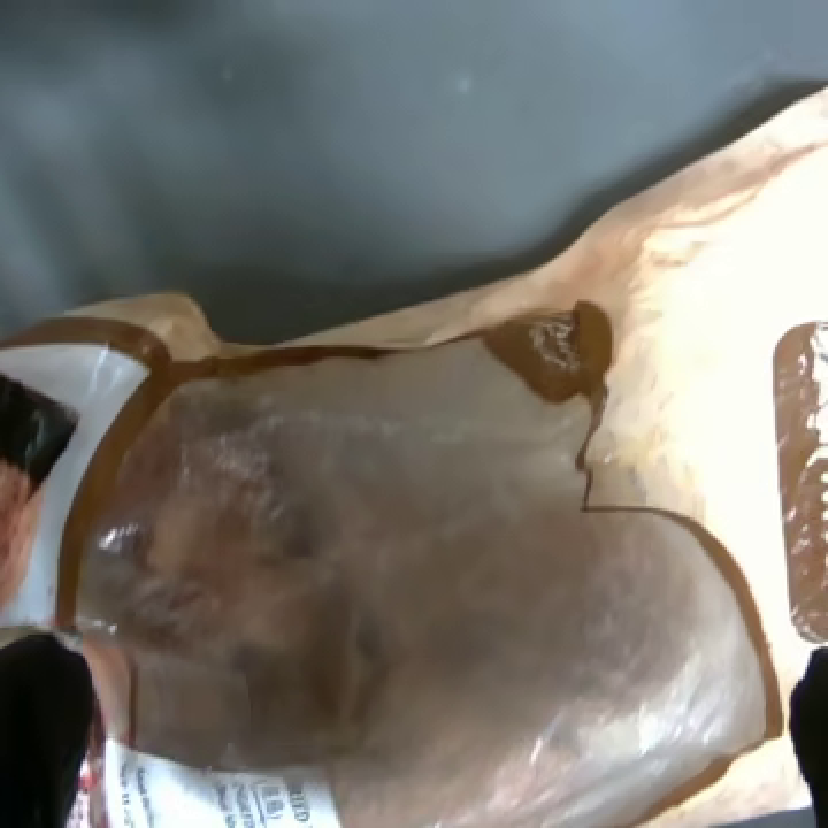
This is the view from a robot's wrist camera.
Is the basket at 157,159 less than 20 centimeters away from the gripper tips or not? Yes or no?
Answer: yes
